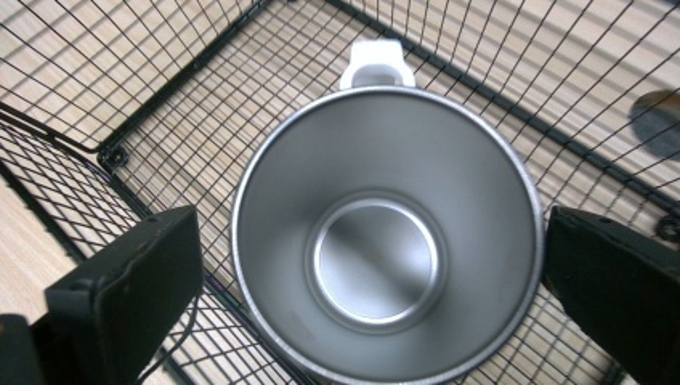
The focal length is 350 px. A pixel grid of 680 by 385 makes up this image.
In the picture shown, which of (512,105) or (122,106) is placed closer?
(512,105)

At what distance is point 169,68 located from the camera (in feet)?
0.854

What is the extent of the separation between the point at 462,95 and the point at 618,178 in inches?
4.03

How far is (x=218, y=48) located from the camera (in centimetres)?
26.3

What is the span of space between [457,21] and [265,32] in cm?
14.2

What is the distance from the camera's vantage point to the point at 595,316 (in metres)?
0.071

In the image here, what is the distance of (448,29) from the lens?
9.63 inches

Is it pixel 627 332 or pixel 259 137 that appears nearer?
pixel 627 332

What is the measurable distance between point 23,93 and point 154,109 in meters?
0.118

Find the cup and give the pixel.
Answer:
[377,199]

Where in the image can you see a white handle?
[377, 61]

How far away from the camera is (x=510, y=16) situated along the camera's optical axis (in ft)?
0.799

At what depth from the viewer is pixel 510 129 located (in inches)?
8.58

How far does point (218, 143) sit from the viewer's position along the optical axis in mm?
238

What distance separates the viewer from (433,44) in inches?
9.53

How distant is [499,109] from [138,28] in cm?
28.0

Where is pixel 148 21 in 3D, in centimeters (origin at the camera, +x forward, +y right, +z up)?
(27.8, -15.3, 13.7)

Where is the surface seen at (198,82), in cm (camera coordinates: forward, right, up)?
(25.5, -10.4, 8.0)

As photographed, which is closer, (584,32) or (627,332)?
(627,332)
